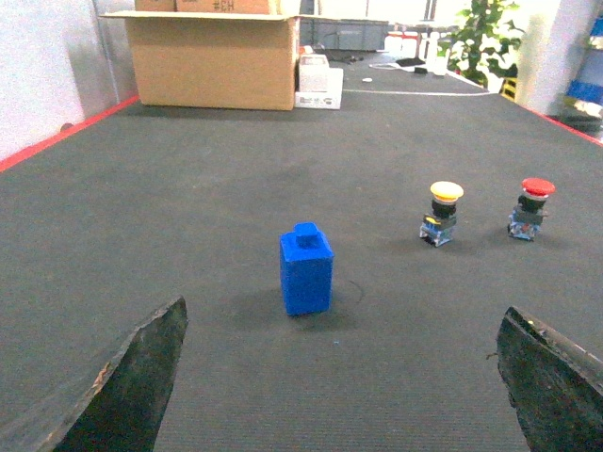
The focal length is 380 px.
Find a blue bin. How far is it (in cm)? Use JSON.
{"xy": [306, 254], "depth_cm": 36.2}
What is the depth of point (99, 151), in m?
0.813
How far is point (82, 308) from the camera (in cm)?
39.7
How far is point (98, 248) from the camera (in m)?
0.495
